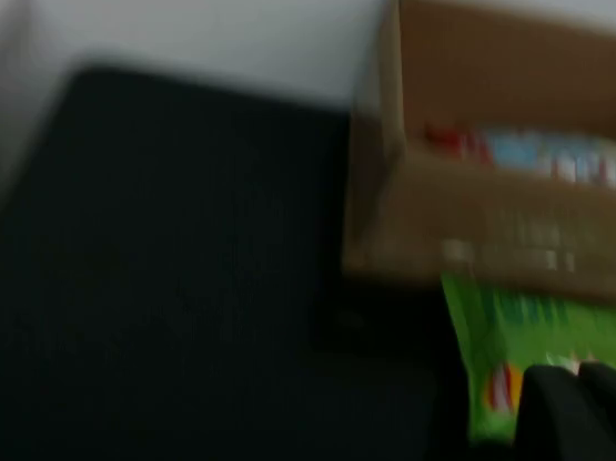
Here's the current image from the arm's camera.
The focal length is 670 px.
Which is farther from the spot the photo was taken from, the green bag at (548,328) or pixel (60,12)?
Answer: pixel (60,12)
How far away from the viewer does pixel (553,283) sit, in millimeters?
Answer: about 511 mm
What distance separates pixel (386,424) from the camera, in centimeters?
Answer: about 44.8 cm
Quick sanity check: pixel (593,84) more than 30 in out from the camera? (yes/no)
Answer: no
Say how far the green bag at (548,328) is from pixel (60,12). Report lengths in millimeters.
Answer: about 502 mm
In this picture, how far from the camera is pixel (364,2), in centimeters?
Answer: about 58.9 cm
